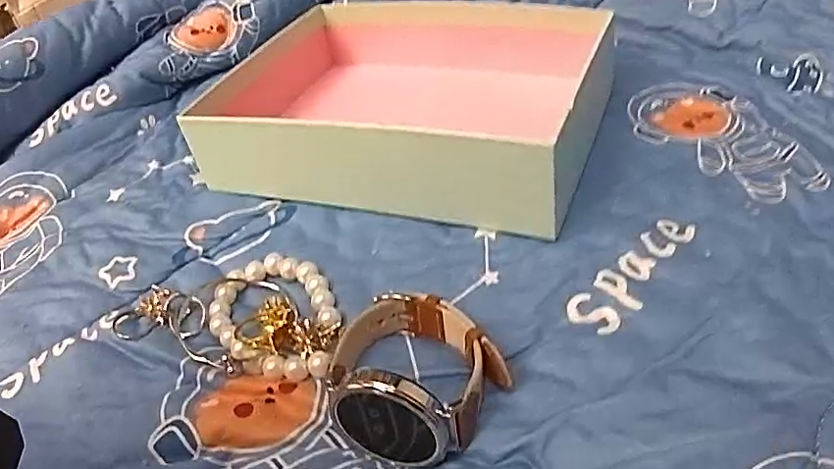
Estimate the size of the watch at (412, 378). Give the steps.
Real size ~ 6.0 cm
Endpoints: (360, 448), (463, 312)
Apparent size = sqrt((463 - 360)**2 + (448 - 312)**2) = 171 px
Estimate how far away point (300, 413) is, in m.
0.21
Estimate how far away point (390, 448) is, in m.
0.19
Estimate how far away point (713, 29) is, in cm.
35.7
